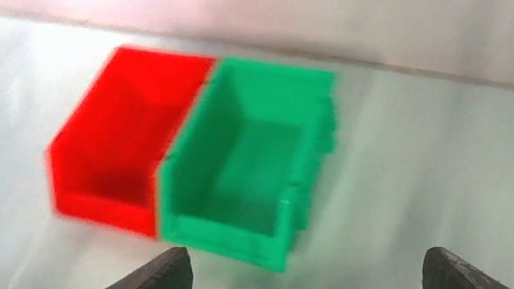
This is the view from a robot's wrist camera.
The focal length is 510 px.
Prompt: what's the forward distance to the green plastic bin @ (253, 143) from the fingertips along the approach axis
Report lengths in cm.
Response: 29.3 centimeters

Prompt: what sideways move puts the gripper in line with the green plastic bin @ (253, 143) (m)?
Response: left by 0.055 meters

